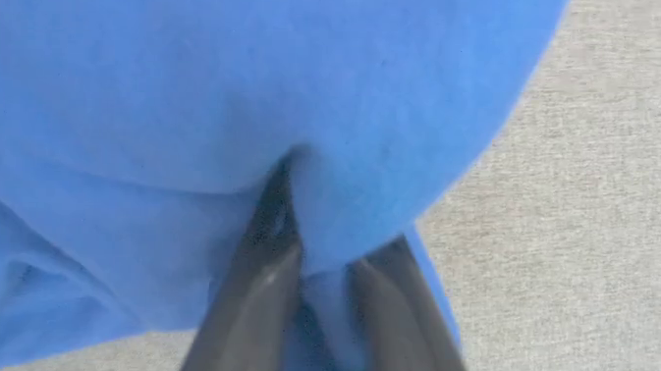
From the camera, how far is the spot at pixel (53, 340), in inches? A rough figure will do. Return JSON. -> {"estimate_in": 6}
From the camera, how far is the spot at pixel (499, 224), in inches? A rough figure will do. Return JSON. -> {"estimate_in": 7}
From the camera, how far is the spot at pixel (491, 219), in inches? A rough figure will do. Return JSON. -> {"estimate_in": 7}
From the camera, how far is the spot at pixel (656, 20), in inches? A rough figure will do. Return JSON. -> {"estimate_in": 7}
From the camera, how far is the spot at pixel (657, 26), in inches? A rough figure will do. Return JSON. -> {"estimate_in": 7}
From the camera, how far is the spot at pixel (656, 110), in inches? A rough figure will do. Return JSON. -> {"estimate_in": 7}
